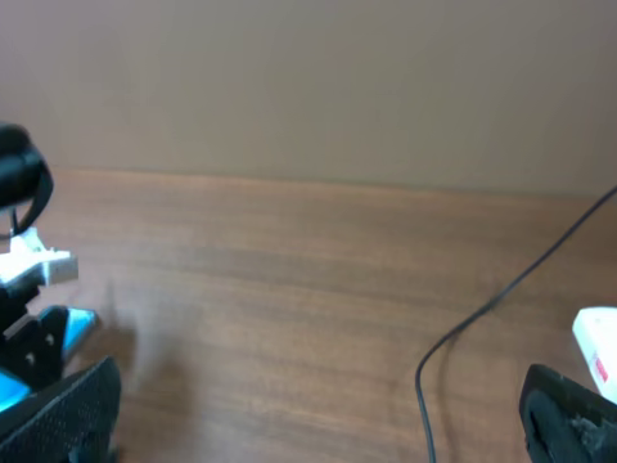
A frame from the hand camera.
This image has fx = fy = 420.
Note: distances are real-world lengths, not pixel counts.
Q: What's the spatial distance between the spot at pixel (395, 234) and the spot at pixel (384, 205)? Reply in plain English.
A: As the crow flies, the spot at pixel (395, 234) to the spot at pixel (384, 205) is 69 mm.
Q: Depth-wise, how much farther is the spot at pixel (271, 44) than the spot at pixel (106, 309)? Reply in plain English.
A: Subtracting the depth of the spot at pixel (106, 309) from that of the spot at pixel (271, 44) gives 81 mm.
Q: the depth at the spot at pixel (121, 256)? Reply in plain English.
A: From the lens, the spot at pixel (121, 256) is about 548 mm away.
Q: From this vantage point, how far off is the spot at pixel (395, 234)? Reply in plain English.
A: The spot at pixel (395, 234) sits 528 mm from the camera.
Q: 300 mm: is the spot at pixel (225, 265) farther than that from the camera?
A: Yes
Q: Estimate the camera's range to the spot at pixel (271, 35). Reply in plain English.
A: The depth of the spot at pixel (271, 35) is 543 mm.
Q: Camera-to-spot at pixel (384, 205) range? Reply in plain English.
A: The z-distance from the camera to the spot at pixel (384, 205) is 584 mm.
